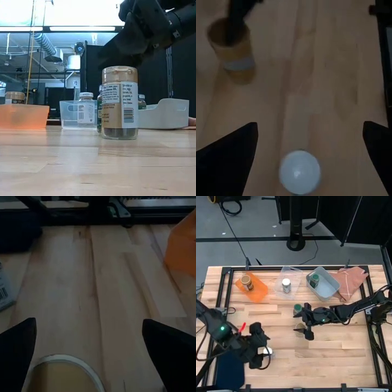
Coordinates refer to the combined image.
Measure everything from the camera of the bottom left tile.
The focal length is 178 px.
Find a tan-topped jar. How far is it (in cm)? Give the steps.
Position in the image: (62, 373)
Endpoints: (31, 373), (95, 373)
Size in pixels = 95 - 31 = 64 px
Physical size ~ 4.0 cm
Depth = focal length * physical size / size in pixels = 178 * 4.0 / 64 = 11.1 cm
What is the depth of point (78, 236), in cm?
44.3
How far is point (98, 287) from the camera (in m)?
0.32
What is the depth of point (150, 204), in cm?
54.8
